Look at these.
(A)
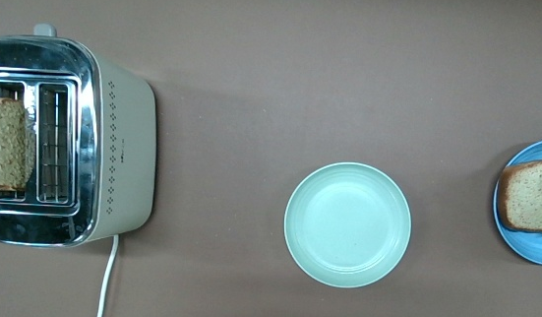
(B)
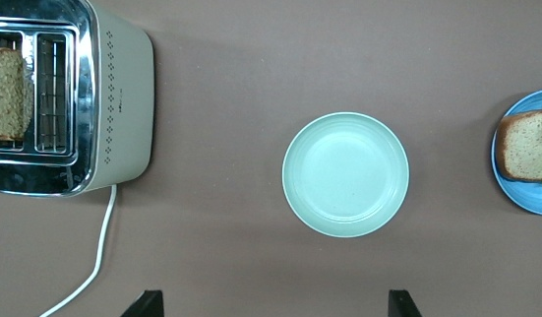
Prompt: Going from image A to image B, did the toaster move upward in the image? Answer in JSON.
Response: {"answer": "yes"}

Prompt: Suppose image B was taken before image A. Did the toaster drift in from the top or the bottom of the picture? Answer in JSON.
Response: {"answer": "the top"}

